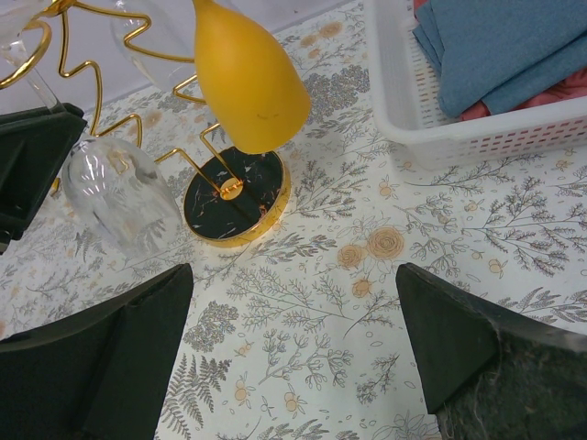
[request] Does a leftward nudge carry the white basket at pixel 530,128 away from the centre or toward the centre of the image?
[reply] toward the centre
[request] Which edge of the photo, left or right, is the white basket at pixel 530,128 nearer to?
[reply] right
